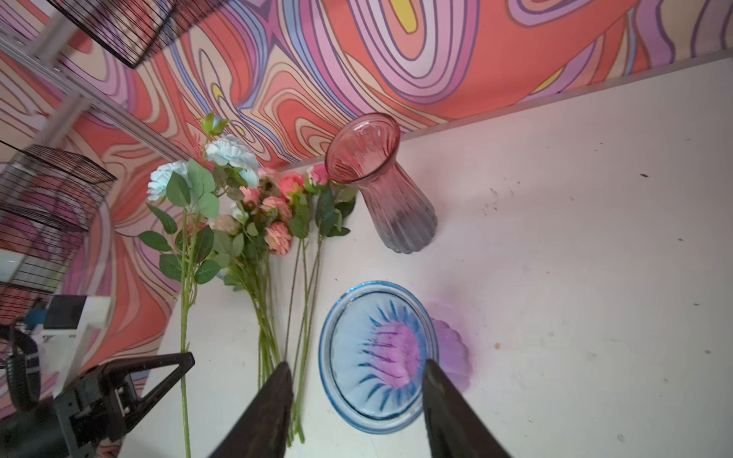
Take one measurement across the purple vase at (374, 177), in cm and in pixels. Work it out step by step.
Actual size ≈ 21.4 cm
Opposite edges: (351, 122), (407, 253)
Size in pixels = sqrt((407 - 351)^2 + (253 - 122)^2) = 142 px
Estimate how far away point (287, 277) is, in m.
0.57
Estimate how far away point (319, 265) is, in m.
0.54
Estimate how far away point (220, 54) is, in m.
0.52
